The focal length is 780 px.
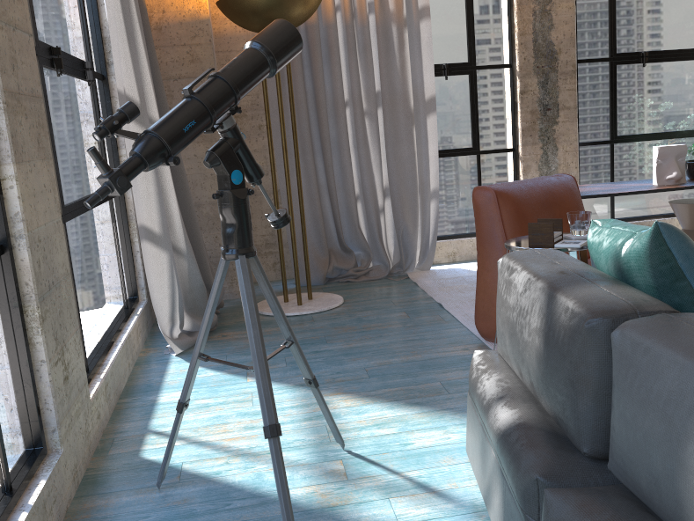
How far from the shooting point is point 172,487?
8.16 ft

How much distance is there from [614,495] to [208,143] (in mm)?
4119

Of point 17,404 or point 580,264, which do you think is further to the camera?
point 17,404

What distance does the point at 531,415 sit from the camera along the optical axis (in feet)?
6.10

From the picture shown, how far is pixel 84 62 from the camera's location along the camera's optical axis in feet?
12.6

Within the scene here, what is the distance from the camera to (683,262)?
169 cm

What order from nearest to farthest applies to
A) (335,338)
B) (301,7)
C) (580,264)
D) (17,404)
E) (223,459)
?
1. (580,264)
2. (17,404)
3. (223,459)
4. (335,338)
5. (301,7)

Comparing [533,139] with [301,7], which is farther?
[533,139]

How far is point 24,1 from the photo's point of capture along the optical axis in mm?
2603

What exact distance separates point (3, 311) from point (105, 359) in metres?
1.20

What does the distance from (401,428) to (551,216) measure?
5.01 feet

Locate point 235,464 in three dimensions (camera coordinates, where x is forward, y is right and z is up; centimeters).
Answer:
(262, -38, -69)

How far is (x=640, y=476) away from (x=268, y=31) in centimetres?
159

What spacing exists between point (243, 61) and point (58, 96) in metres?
1.38

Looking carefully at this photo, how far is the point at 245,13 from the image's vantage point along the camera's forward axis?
443 centimetres

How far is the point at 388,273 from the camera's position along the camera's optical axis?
5.53 m

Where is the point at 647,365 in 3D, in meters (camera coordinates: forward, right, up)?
(1.33, 0.53, -0.18)

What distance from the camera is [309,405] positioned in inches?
123

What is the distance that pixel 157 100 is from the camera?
4373 mm

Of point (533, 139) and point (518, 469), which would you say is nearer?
point (518, 469)

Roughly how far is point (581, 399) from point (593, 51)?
4935mm

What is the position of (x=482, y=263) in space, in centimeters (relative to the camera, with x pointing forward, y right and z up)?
(372, 65, -2)

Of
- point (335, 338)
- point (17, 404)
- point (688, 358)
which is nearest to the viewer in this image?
point (688, 358)
